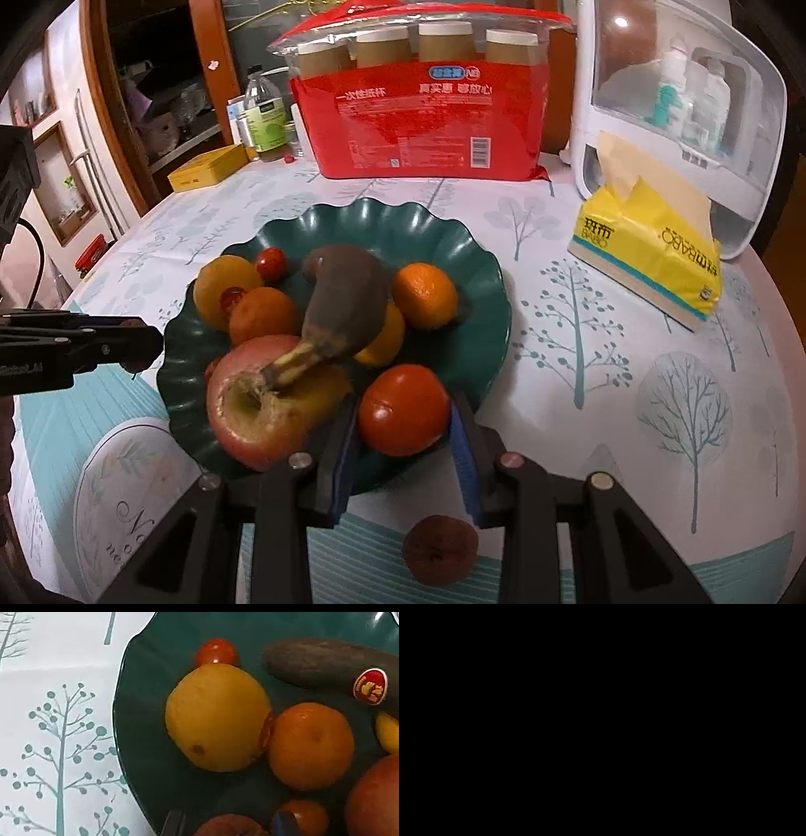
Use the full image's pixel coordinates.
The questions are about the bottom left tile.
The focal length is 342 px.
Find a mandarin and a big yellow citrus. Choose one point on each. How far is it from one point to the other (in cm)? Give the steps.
Mandarin: pixel (311, 745), depth ≈ 15.9 cm
Big yellow citrus: pixel (217, 718), depth ≈ 14.8 cm
Gap across the image ≈ 4.6 cm
Depth gap = 15.9 - 14.8 = 1.1 cm
Straight-line distance = √(gap across the image² + depth gap²) = √(4.6² + 1.1²) = 4.7 cm
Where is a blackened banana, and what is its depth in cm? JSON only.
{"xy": [367, 687], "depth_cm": 17.6}
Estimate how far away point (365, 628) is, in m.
0.247
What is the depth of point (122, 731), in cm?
16.1
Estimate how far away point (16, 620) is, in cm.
21.7
